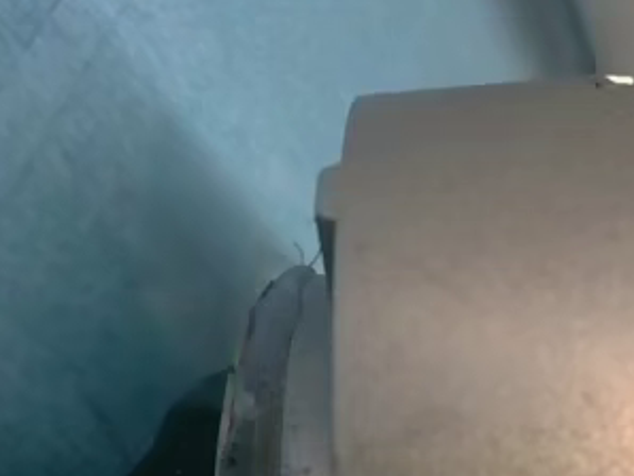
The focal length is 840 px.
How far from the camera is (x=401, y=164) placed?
7.5cm

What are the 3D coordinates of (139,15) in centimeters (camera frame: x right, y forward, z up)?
(-3.0, 14.6, 3.8)

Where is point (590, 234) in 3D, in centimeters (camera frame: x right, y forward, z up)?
(2.3, 6.8, 0.0)

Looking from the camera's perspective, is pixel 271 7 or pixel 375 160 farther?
pixel 271 7

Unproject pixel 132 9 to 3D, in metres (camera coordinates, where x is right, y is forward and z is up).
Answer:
(-0.031, 0.145, 0.039)

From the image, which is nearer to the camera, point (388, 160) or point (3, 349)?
point (388, 160)

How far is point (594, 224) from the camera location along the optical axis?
69mm

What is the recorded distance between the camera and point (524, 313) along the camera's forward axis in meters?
0.065

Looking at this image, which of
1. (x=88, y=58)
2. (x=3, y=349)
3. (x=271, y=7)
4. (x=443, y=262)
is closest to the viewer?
(x=443, y=262)

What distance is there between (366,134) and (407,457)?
0.032 m

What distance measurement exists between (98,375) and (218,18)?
79 mm

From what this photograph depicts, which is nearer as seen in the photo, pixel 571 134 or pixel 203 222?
pixel 571 134

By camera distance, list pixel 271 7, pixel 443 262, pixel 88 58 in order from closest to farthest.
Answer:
pixel 443 262
pixel 88 58
pixel 271 7

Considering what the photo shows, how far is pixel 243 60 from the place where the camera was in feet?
0.566

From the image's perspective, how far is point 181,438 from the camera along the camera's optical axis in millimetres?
84

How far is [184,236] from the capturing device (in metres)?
0.144

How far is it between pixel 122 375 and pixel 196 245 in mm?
30

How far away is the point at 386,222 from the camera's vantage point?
71 millimetres

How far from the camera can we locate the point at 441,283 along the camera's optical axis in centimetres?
6.7

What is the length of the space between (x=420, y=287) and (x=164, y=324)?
7.5cm

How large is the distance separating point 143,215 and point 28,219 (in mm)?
23

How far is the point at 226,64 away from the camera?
0.167 meters
